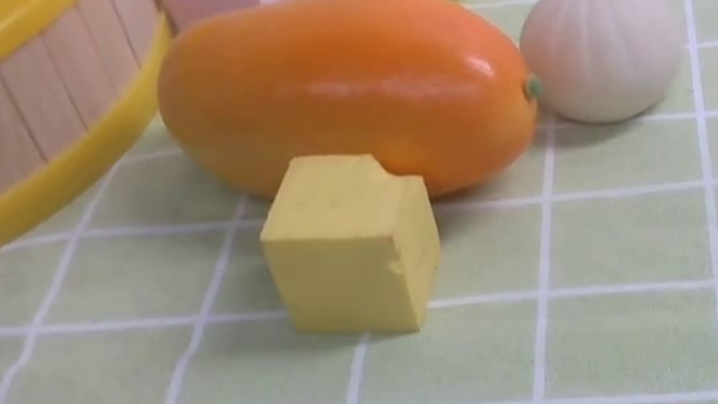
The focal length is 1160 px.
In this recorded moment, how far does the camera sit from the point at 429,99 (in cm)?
31.9

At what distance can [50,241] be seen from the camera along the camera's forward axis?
14.98 inches

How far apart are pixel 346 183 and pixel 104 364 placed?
0.083 meters

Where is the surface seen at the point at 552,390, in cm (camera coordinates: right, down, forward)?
(4.8, 4.7, 28.6)

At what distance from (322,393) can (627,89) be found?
132 mm

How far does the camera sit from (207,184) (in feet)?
1.266

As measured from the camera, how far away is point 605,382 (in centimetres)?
28.4

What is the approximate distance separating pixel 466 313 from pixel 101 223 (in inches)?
5.04

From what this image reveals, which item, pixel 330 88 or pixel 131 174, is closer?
pixel 330 88

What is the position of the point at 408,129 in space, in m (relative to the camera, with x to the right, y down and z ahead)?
(0.013, -0.020, 0.322)

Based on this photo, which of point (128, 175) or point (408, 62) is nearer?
point (408, 62)

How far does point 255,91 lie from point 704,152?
133 millimetres

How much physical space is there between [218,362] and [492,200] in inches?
3.64

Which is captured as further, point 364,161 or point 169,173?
point 169,173

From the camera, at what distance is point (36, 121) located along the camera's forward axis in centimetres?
38.0

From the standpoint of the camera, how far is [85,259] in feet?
1.213

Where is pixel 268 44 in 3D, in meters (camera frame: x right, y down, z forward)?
(-0.024, -0.043, 0.337)

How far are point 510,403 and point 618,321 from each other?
38 mm

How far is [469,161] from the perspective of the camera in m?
0.328

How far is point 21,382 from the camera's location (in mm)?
334

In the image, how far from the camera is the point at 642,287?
30.8 centimetres
